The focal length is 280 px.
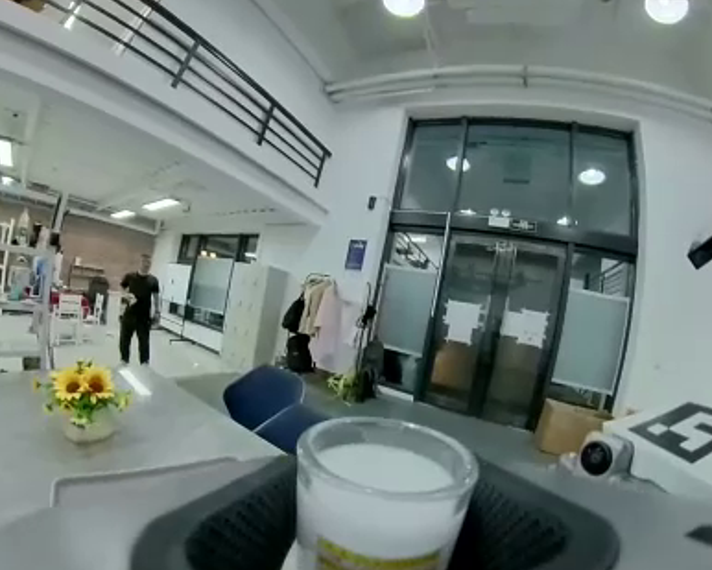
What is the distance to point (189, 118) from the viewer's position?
7.798 feet

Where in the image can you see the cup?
(380, 521)

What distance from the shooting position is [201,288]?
6.167 m

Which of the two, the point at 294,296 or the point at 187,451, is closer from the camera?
the point at 187,451

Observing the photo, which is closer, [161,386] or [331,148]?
[161,386]

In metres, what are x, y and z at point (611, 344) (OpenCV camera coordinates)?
(3.243, 0.659, 2.659)

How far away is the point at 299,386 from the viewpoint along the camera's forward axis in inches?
43.07

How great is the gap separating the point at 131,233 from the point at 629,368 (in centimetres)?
981.5

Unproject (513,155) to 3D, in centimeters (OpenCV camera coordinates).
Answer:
(232.0, -202.6, 371.5)

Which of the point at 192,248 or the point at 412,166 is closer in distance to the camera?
the point at 412,166

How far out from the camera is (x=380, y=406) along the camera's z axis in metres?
3.286

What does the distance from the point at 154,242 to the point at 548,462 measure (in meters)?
9.050

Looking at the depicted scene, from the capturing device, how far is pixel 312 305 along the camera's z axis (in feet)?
12.305

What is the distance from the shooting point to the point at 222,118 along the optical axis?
286.7 cm

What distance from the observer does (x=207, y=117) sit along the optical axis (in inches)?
100.65

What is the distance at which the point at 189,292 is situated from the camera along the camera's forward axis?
5.967 m

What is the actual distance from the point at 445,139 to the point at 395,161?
93.7 centimetres

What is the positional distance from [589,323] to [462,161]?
117.76 inches
